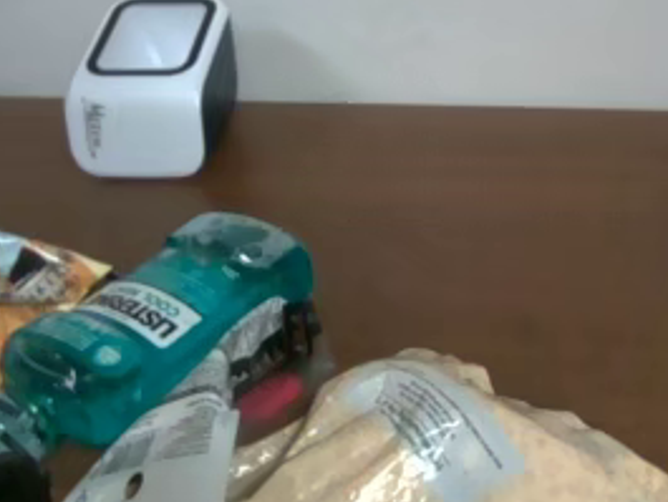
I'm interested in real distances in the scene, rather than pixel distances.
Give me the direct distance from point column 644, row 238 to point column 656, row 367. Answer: 10.9 cm
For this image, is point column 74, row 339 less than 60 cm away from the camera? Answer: yep
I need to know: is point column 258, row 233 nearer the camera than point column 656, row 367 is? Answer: nope
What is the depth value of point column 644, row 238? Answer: 44.4 cm
